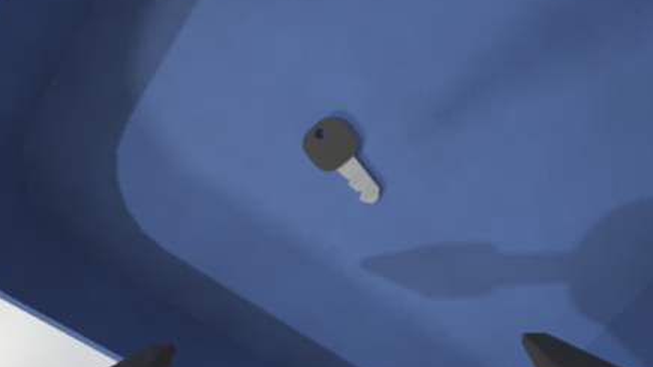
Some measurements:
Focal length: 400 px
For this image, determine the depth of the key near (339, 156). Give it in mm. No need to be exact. 150
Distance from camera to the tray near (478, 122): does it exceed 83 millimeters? yep
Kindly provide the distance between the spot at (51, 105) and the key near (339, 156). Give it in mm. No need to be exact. 106
